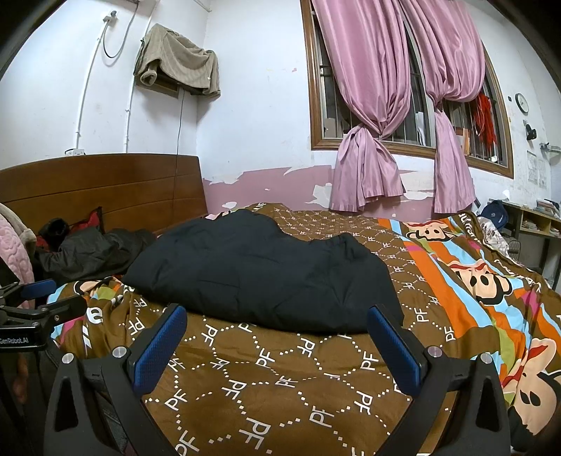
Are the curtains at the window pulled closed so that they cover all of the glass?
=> No, they are tied back
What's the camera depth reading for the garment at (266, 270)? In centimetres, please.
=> 33.8
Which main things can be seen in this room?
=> Bed, black garments, patterned bedspread, curtains, window, wall clock, side table, cloth hanging on the wall
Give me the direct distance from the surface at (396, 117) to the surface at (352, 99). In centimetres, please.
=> 31.0
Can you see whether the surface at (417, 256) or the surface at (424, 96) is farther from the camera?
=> surface at (424, 96)
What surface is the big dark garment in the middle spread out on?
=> A bed with a brown patterned cover
